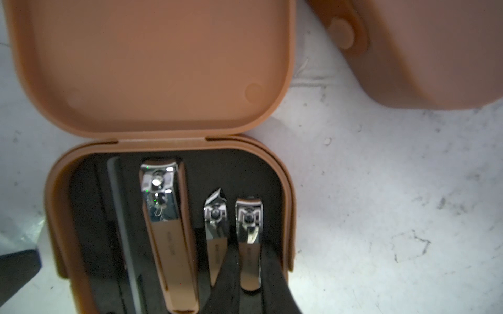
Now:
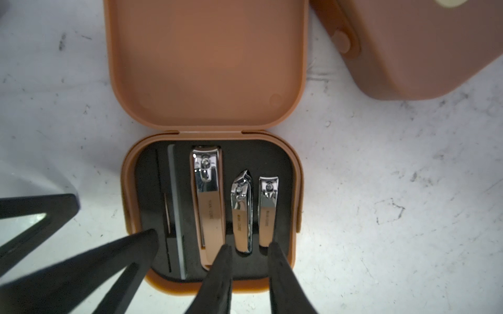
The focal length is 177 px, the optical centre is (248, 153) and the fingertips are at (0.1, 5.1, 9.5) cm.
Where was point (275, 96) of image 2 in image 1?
[253, 87]
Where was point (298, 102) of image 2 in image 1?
[283, 95]
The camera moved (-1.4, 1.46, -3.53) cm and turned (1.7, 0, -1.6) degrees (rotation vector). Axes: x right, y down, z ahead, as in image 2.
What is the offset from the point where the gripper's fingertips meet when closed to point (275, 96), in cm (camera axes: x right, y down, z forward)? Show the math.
In image 1: (253, 87)
Lens distortion: small
Without the rotation = (253, 87) rotated by (-1.7, 0, 1.6) degrees = (255, 93)
Disparity in x = 255 - 275 = -20 px
Pixels from centre = 255 - 248 = 7 px
Depth = (focal length * move right - pixels from centre * move ahead) / disparity = (177 * (-1.4) - 7 * (-3.53)) / (-20) = (-247.8 - (-24.71)) / (-20) = -223.09 / (-20) = 11.2 cm
Right of the camera: about 1.7 cm
Down from the camera: about -3.4 cm
Offset = (right, down, depth) - fingertips = (1.7, -3.4, 11.2) - (0.1, 5.1, 9.5) = (1.6, -8.5, 1.7) cm
Between the fingers? no
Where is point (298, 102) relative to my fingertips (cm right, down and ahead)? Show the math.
In image 1: (283, 95)
Lens distortion: small, but non-square pixels can throw off triangulation
Depth: about 10.0 cm
Right of the camera: about 2.8 cm
Down from the camera: about -2.7 cm
Offset = (right, down, depth) - fingertips = (2.8, -2.7, 10.0) - (0.1, 5.1, 9.5) = (2.7, -7.8, 0.5) cm
Between the fingers? no
